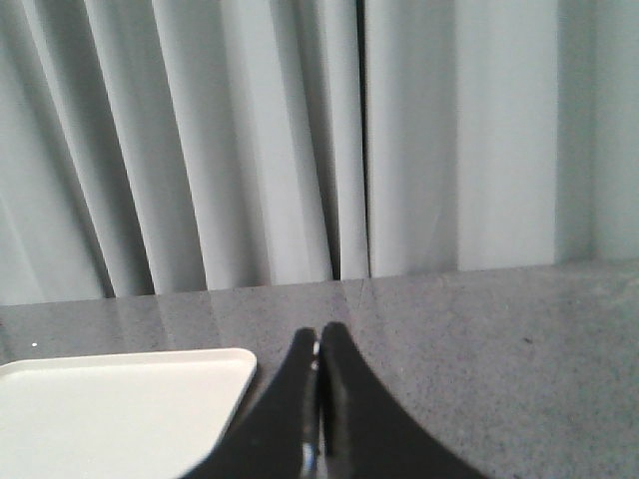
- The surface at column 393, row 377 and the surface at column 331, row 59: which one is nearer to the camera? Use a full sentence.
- For the surface at column 393, row 377 versus the surface at column 331, row 59, closer to the camera is the surface at column 393, row 377.
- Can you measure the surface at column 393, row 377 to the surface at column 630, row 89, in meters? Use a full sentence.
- The surface at column 393, row 377 and the surface at column 630, row 89 are 0.441 m apart.
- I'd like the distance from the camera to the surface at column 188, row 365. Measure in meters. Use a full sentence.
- In camera coordinates, the surface at column 188, row 365 has a depth of 0.497 m.
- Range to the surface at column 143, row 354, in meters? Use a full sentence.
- The camera sees the surface at column 143, row 354 at a depth of 0.508 m.
